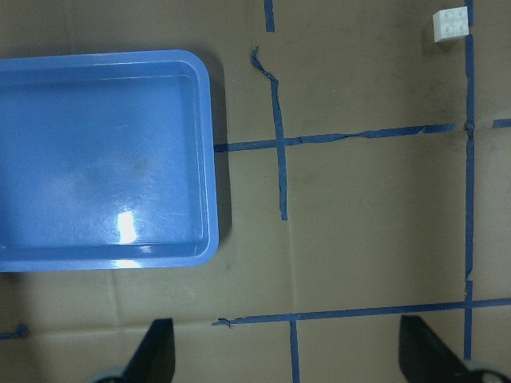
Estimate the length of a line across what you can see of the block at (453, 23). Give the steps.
True size ≈ 3.6 cm
Edges: (434, 26), (467, 21)
Apparent size = √((467 - 434)² + (26 - 21)²) = 33 px
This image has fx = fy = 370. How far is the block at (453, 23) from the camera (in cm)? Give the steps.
Depth = focal length · true size / apparent size = 370 · 3.6 / 33 = 40.4 cm
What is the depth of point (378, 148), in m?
0.471
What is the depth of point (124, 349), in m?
0.529
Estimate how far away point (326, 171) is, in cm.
47.8
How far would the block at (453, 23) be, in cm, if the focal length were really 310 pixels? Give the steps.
Depth = focal length · true size / apparent size = 310 · 3.6 / 33 = 33.8 cm
